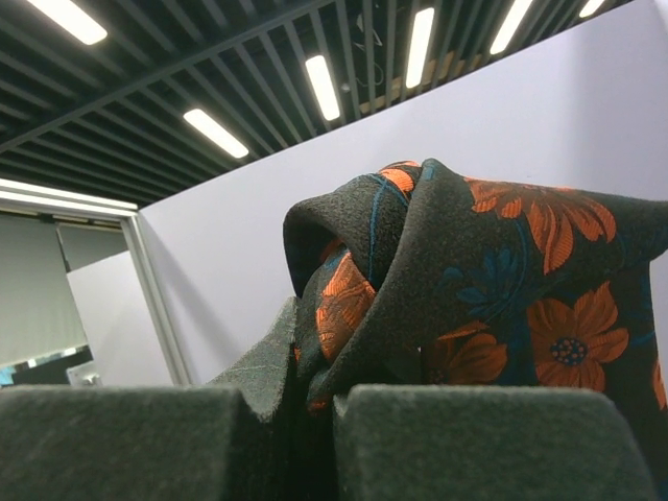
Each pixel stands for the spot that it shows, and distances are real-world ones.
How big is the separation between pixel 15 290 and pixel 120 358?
280.7 cm

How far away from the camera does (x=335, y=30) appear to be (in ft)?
9.749

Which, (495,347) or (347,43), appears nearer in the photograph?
(495,347)

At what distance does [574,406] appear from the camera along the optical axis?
0.110 feet

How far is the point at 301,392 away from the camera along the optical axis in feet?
0.237

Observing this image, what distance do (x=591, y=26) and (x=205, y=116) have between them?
280.9cm

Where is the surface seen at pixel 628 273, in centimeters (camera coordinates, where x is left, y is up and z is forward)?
(-7.4, -0.6, 11.5)

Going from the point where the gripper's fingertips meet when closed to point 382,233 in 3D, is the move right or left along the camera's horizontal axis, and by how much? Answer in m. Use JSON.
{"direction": "right", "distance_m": 0.018}

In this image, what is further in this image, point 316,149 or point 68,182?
point 68,182

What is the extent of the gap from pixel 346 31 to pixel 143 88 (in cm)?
134.9

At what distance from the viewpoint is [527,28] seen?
11.735 ft

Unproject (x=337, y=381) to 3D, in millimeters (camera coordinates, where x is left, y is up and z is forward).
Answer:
(-1, -23, 79)

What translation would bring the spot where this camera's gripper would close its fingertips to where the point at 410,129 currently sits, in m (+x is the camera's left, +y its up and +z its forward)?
(-0.152, 0.245, 0.716)

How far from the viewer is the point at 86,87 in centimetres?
253.0

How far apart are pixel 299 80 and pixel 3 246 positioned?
2.550 metres

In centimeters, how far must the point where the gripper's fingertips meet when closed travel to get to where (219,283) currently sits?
80.5

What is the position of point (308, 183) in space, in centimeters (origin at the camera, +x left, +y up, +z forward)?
(5.2, 13.2, 89.6)

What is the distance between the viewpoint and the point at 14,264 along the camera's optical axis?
10.931ft

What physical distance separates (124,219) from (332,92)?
2888mm

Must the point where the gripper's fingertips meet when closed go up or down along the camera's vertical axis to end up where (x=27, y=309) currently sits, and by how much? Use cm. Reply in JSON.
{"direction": "down", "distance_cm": 42.9}

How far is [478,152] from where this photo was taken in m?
0.841

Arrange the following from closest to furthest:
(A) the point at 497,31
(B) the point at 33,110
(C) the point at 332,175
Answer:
(C) the point at 332,175, (B) the point at 33,110, (A) the point at 497,31

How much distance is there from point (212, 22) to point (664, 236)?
2827mm

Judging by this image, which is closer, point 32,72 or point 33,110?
point 32,72

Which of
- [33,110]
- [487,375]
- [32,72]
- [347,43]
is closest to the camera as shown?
[487,375]

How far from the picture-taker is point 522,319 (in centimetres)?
11.1

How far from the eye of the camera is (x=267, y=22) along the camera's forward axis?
2.531 meters
